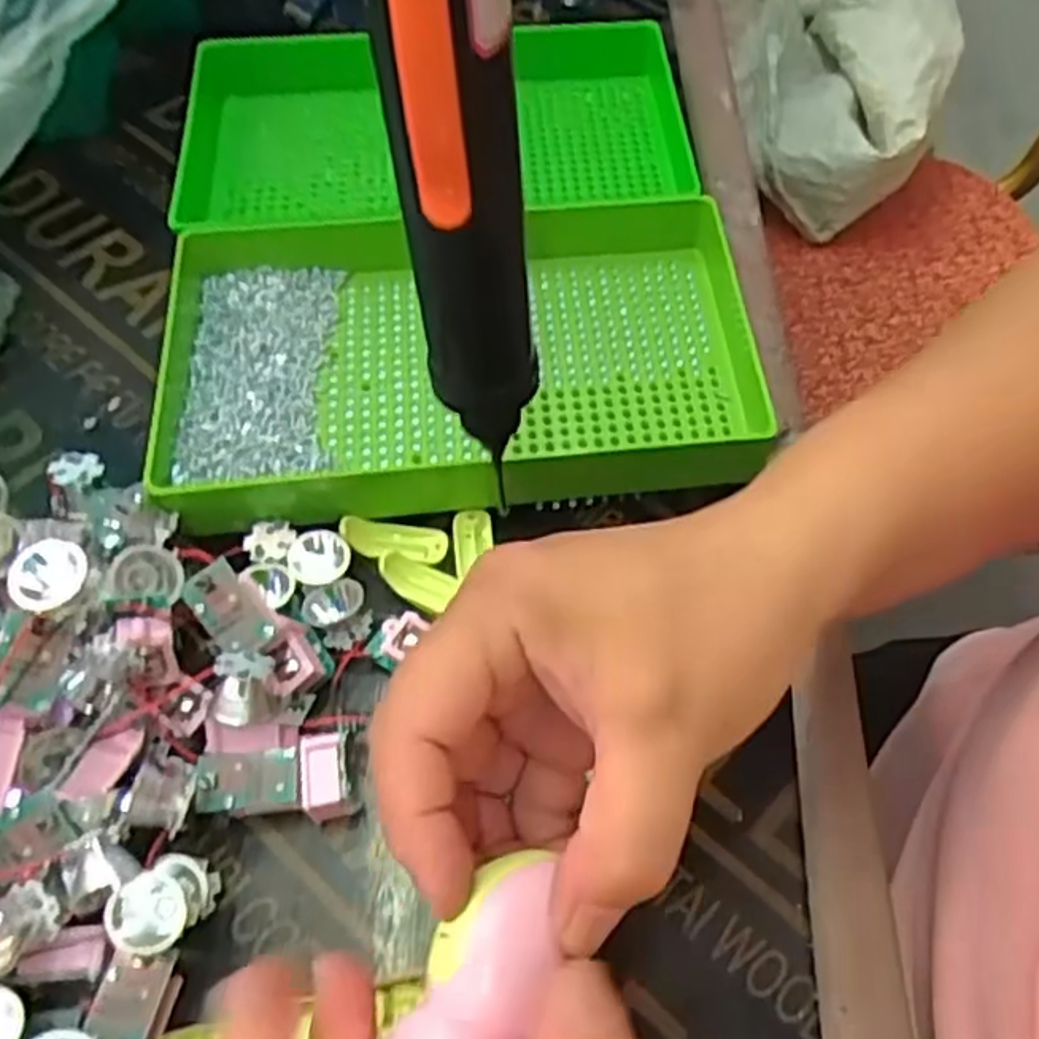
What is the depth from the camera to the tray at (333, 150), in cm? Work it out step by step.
Edge pixels: (182, 137), (682, 108)
Actual size across the line of sight ≈ 26.4 cm
Size in pixels = √((682 − 182)² + (137 − 108)²) = 501 px
Focal length ≈ 940 px
Distance from the camera = focal length × actual size / size in pixels = 940 × 26.4 / 501 = 49.5 cm
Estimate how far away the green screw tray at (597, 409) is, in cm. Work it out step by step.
Edge pixels: (158, 386), (757, 346)
Actual size across the line of sight ≈ 26.6 cm
Size in pixels = √((757 − 158)² + (386 − 346)²) = 600 px
Distance from the camera = focal length × actual size / size in pixels = 940 × 26.6 / 600 = 41.7 cm
